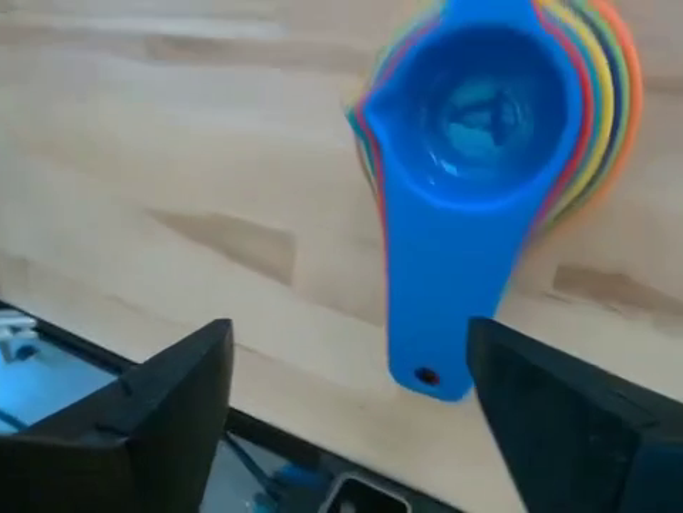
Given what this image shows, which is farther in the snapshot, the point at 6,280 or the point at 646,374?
the point at 6,280

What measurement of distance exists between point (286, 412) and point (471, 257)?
19.3cm

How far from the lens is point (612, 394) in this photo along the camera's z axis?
0.07 meters

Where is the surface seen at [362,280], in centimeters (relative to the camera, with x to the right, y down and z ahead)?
(1.0, 1.2, 24.3)

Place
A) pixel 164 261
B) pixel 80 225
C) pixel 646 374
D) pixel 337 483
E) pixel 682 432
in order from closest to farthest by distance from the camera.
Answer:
pixel 682 432 < pixel 646 374 < pixel 337 483 < pixel 164 261 < pixel 80 225

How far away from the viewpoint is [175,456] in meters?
0.07

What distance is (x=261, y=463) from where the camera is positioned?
29.6 centimetres

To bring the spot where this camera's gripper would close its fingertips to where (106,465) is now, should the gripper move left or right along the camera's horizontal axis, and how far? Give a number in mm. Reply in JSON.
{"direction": "left", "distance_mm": 30}

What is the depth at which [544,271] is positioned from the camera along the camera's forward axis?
20.7 cm

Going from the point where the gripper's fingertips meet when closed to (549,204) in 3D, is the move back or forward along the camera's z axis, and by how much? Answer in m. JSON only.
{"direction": "forward", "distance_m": 0.025}

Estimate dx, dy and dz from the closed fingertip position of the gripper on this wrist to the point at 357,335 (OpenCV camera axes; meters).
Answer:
(0.005, 0.024, 0.144)

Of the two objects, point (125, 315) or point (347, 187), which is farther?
point (125, 315)

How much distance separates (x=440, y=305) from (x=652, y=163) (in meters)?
0.10

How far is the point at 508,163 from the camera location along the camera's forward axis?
13.9cm

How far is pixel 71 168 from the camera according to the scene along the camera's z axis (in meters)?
0.31

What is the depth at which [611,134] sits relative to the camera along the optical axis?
0.431ft

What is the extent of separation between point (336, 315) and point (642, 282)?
0.14 metres

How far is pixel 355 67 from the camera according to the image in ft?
0.70

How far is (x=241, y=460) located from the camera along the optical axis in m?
0.30

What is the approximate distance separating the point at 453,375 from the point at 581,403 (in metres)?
0.10

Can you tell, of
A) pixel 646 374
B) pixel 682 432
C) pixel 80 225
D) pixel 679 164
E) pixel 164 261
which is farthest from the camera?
pixel 80 225

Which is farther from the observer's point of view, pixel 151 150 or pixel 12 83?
pixel 12 83

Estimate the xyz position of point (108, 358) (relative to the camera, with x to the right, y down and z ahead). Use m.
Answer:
(-0.184, 0.080, 0.350)

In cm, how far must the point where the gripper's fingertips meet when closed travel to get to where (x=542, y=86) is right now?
8.3

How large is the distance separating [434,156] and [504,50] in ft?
0.11

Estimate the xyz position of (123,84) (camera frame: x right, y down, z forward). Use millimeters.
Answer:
(-132, -104, 269)
